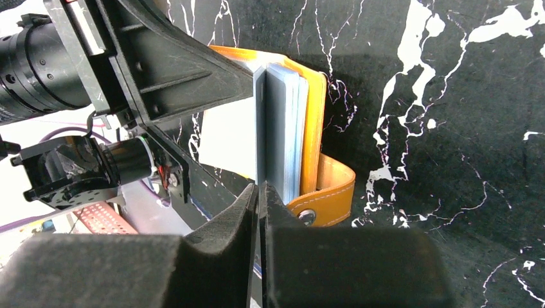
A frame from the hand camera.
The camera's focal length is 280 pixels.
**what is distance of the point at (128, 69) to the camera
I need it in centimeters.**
Looks like 17.6 cm.

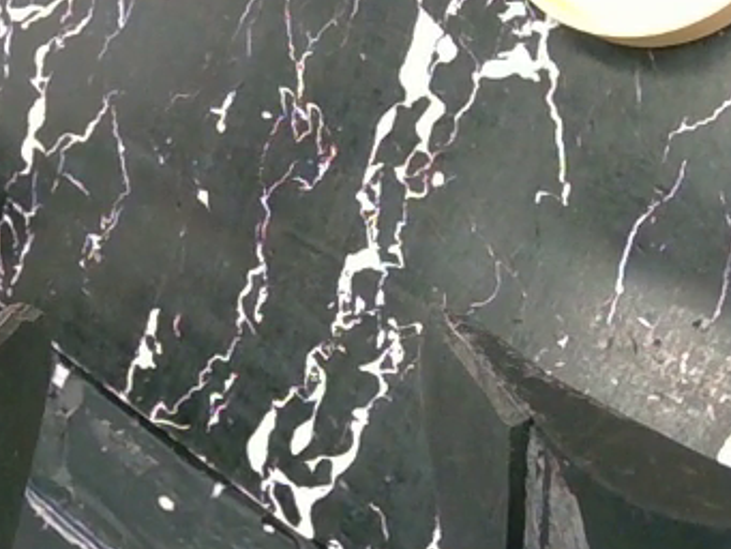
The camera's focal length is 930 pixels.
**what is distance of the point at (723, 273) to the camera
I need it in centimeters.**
Looks like 28.2 cm.

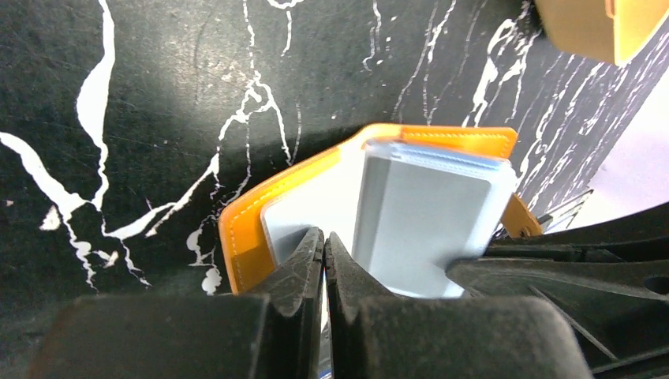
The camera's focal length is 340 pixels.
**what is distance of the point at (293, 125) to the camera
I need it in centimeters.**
Looks like 13.0 cm.

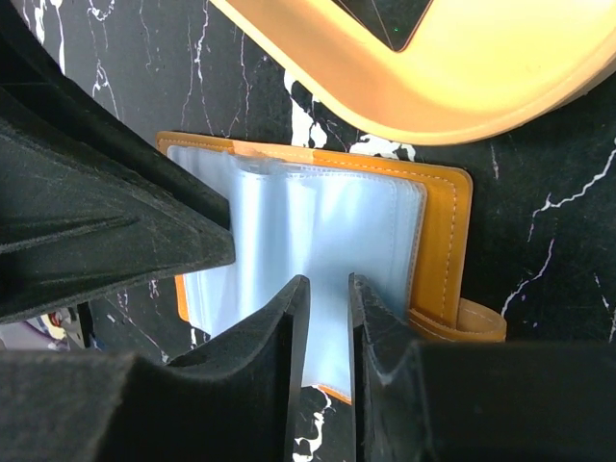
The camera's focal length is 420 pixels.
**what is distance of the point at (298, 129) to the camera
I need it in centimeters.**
Looks like 15.5 cm.

